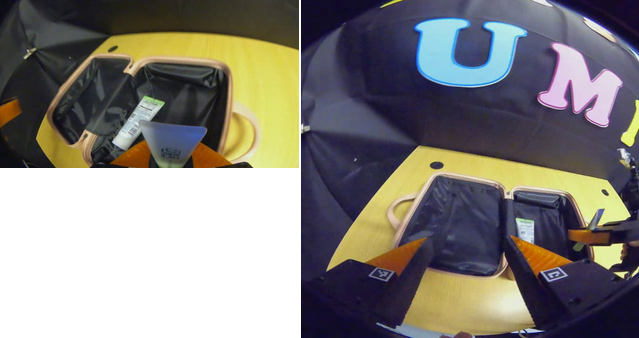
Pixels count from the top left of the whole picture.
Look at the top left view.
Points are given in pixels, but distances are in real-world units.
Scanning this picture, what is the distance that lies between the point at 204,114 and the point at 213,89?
0.073 metres

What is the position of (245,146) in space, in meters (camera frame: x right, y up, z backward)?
(0.182, -0.143, -0.155)

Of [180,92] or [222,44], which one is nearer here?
[180,92]

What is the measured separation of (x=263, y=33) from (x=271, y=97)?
0.280 meters

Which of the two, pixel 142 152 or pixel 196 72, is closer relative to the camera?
pixel 142 152

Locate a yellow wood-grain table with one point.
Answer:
(279, 96)

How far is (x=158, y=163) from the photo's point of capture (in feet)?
0.280

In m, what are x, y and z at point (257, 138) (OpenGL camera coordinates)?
(0.164, -0.100, -0.118)

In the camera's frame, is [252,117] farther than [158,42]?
No

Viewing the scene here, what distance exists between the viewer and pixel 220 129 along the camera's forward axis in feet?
0.508

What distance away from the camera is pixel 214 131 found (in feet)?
0.564

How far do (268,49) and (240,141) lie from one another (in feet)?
1.337

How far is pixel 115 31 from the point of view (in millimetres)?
525

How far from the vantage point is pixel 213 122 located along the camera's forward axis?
0.649 feet

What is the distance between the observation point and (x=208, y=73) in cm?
24.8

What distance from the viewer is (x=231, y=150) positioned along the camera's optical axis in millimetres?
165

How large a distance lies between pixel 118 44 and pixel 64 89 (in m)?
0.330

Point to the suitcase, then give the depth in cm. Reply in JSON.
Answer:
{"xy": [186, 62], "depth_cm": 26.8}

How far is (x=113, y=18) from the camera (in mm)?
430
